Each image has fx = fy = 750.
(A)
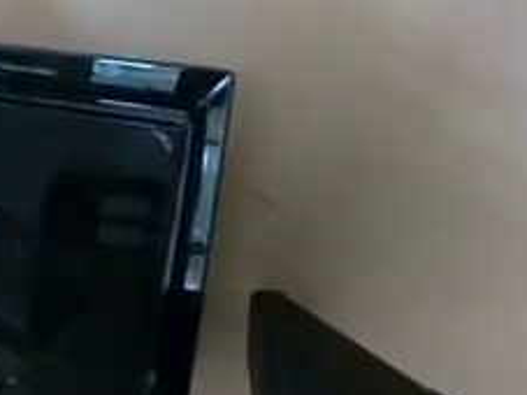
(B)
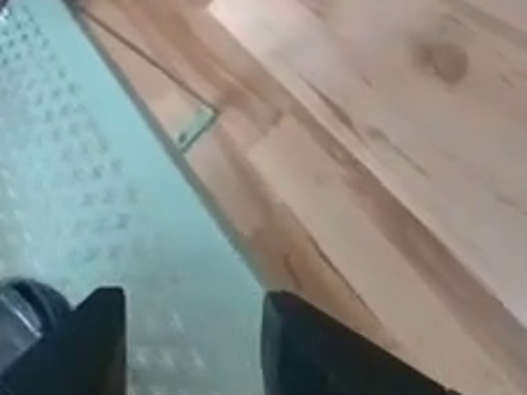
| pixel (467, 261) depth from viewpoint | 36.2 cm |
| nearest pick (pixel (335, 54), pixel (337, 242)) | pixel (337, 242) |
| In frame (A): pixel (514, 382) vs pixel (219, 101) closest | pixel (219, 101) |
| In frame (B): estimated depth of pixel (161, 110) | 56.8 cm |
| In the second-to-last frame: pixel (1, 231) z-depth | 10.6 cm |
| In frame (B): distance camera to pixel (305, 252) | 42.2 cm |
